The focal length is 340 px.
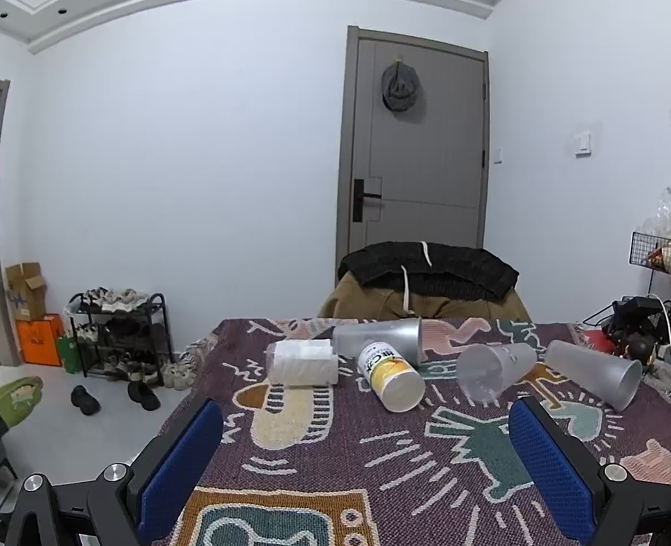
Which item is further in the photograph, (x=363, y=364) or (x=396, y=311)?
(x=396, y=311)

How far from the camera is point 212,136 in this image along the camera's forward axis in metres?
1.713

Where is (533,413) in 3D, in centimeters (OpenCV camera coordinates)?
(6.1, 4.3, 8.7)

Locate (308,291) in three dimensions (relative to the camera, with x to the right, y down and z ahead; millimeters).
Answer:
(-153, 102, 1943)

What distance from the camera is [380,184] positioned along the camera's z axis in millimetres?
1848

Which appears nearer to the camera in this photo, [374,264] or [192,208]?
[374,264]

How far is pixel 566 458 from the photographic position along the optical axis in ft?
0.213

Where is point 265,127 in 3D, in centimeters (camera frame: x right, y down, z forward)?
(-39.0, -79.6, 173.3)

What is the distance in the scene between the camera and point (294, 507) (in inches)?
10.37

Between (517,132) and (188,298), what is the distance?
2045 millimetres

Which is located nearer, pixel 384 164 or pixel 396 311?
pixel 396 311

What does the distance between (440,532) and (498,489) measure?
8.8 cm

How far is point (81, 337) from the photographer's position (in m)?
1.628

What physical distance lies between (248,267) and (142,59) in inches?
59.23

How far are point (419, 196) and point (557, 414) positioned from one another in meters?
1.627

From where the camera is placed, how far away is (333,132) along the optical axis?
1771mm

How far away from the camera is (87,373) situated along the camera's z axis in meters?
1.700

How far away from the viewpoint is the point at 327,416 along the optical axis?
1.388 feet

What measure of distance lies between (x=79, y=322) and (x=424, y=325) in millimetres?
2040

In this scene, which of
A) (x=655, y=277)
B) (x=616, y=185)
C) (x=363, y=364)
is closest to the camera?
(x=363, y=364)

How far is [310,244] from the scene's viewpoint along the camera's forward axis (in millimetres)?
1888

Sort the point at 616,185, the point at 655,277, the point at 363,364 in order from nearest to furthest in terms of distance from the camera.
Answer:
the point at 363,364, the point at 655,277, the point at 616,185

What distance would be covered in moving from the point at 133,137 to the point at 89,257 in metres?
0.783
